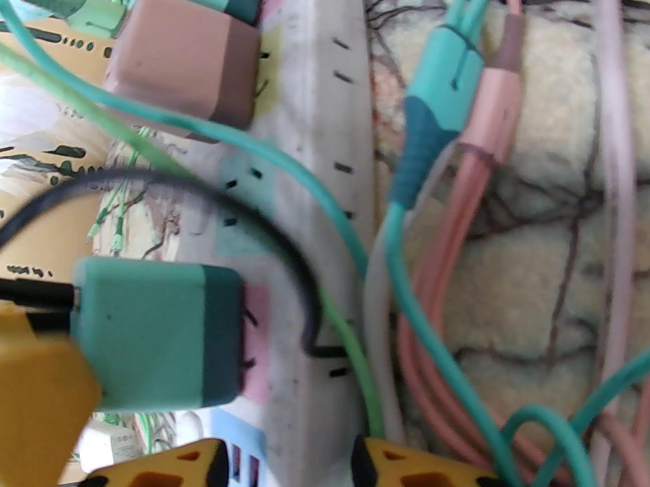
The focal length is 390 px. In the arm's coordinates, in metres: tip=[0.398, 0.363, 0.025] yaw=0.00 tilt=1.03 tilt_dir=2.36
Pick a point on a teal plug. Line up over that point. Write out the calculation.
Teal plug: at (159, 332)
Where the gripper would land: (303, 425)
Offset right in the image ≈ -0.016 m
Offset up in the image ≈ 0.024 m
Image right, in the arm's axes = (cos(yaw), sin(yaw)) = (cos(0.00), sin(0.00)) = (1.000, 0.000)
Image up, in the arm's axes = (-sin(yaw), cos(yaw)) = (0.000, 1.000)
Move = offset right * image right + offset up * image up = -0.016 * (1.000, 0.000) + 0.024 * (0.000, 1.000) = (-0.016, 0.024) m
New position = tip + move = (0.398, 0.363) + (-0.016, 0.024) = (0.382, 0.387) m
Length of the move = sqrt((-0.016)^2 + 0.024^2) = 0.029 m
Lined up before moving (within 0.02 m)? 0.029 >= 0.02, so no
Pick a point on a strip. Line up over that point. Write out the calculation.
Strip: at (314, 164)
Where the gripper would land: (303, 425)
Offset right in the image ≈ 0.004 m
Offset up in the image ≈ 0.066 m
Image right, in the arm's axes = (cos(yaw), sin(yaw)) = (cos(0.00), sin(0.00)) = (1.000, 0.000)
Image up, in the arm's axes = (-sin(yaw), cos(yaw)) = (0.000, 1.000)
Move = offset right * image right + offset up * image up = 0.004 * (1.000, 0.000) + 0.066 * (0.000, 1.000) = (0.004, 0.066) m
New position = tip + move = (0.398, 0.363) + (0.004, 0.066) = (0.402, 0.429) m
Length of the move = sqrt(0.004^2 + 0.066^2) = 0.066 m
Lined up before moving (within 0.02 m)? 0.066 >= 0.02, so no
